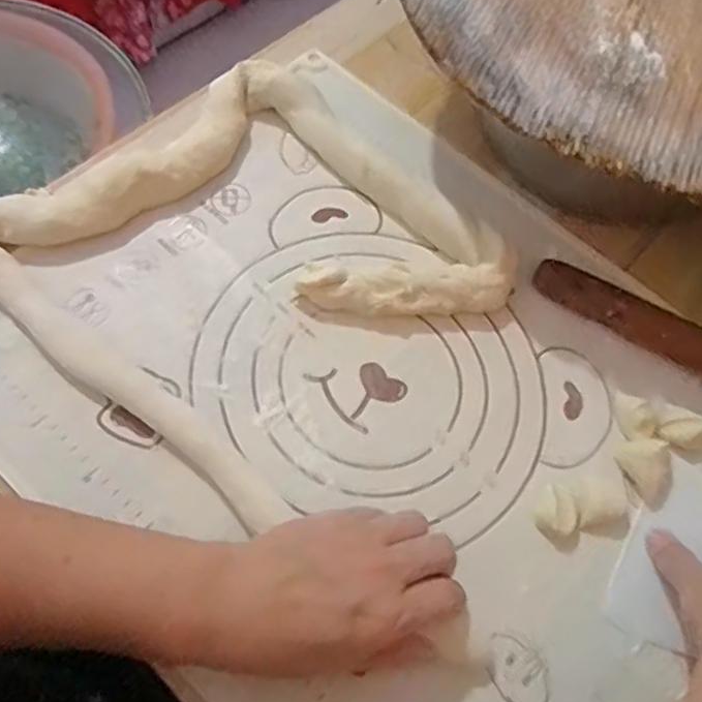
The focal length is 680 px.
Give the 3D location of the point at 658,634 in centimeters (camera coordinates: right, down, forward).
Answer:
(17.7, 16.3, 40.5)

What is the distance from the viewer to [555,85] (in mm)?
415

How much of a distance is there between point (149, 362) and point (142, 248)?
8.9 cm

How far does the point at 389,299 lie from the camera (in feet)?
1.52

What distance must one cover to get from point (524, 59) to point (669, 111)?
0.09 meters

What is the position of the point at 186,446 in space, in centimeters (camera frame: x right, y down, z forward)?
(-9.7, 5.6, 40.0)

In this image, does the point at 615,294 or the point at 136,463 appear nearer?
the point at 136,463

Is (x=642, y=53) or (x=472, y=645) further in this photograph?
(x=642, y=53)

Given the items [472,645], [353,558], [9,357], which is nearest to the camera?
[353,558]

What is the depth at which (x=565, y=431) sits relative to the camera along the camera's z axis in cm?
45.5

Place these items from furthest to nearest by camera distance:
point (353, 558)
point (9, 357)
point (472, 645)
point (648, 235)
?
point (648, 235)
point (9, 357)
point (472, 645)
point (353, 558)

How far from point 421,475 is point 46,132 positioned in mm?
587

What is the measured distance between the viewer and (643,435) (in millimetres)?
445

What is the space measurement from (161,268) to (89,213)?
62 millimetres

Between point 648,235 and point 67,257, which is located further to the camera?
point 648,235

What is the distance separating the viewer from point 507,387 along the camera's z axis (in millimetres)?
465

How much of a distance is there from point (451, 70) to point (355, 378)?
7.95 inches

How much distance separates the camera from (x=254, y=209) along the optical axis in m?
0.51

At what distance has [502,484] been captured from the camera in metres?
0.43

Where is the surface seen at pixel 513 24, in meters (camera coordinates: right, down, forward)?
(0.104, -0.210, 0.435)

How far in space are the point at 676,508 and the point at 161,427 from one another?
32.8cm

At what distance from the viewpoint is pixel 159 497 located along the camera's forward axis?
15.88 inches

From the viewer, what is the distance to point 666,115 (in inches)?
16.34
